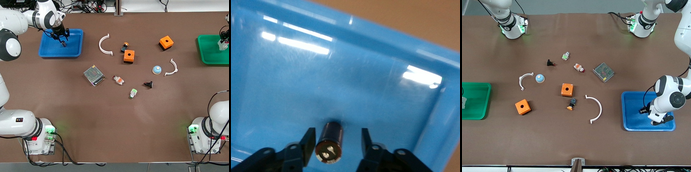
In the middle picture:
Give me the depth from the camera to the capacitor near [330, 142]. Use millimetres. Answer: 150 millimetres.
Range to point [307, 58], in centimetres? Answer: 17.8 centimetres.
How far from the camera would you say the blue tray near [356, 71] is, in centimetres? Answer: 18.0 centimetres.
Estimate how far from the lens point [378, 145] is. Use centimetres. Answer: 11.6 centimetres.
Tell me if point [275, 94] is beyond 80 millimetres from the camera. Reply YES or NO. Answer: YES.
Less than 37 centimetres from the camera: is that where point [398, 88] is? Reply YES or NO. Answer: YES.
